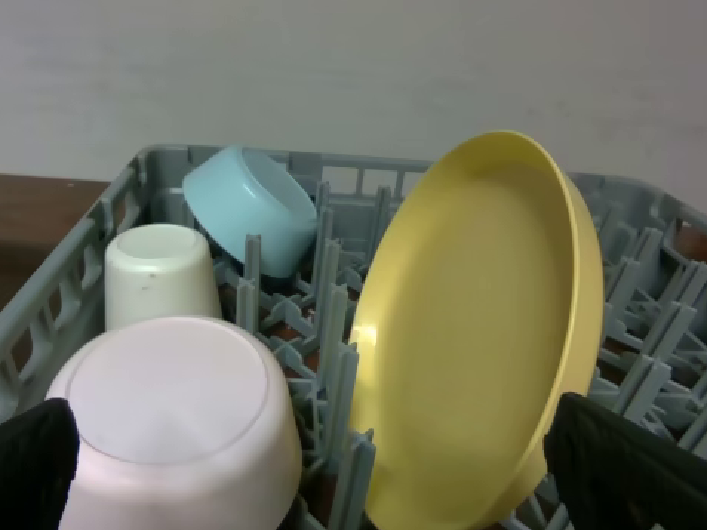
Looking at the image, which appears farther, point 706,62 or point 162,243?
point 706,62

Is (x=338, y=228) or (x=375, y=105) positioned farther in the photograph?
(x=375, y=105)

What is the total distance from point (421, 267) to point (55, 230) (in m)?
0.384

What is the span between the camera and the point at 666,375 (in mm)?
309

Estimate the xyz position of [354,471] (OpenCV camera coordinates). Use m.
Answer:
(0.000, 0.082, 0.192)

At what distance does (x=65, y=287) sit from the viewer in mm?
258

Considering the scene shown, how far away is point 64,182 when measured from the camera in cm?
55.5

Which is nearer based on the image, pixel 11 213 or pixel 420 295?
pixel 420 295

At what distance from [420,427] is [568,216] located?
139mm

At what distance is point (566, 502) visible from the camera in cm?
9.1

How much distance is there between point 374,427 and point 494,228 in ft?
0.433

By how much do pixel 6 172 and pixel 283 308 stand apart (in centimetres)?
45.1

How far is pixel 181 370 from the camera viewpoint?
0.199 meters

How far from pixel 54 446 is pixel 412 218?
9.41 inches

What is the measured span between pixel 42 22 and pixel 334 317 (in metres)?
0.483

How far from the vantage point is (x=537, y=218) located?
21.2 centimetres

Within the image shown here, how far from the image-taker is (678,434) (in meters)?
0.330

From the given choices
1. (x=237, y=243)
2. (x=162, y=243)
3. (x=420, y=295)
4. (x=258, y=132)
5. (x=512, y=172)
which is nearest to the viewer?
(x=512, y=172)

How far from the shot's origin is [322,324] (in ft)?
1.165

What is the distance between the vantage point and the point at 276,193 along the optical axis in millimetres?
360

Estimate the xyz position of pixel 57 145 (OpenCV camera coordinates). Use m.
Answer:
(-0.363, -0.146, 0.551)

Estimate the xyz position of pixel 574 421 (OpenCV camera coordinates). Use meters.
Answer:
(0.039, 0.028, 0.090)

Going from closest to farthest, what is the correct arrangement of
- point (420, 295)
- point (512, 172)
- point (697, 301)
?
1. point (512, 172)
2. point (420, 295)
3. point (697, 301)
